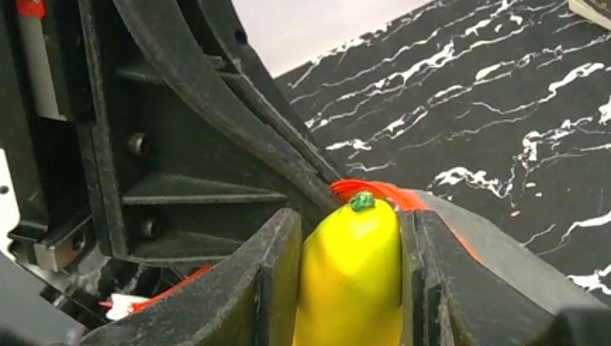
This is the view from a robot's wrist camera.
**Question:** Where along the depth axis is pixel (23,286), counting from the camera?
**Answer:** That's 64.7 centimeters.

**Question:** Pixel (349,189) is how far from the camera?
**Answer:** I'd estimate 19.0 centimeters.

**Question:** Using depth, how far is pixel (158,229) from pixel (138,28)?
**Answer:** ~6.9 centimeters

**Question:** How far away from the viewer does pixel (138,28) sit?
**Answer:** 16.1 centimeters, roughly.

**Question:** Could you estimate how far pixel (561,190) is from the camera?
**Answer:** Maybe 44.5 centimeters.

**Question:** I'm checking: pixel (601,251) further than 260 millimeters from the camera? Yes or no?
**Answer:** yes

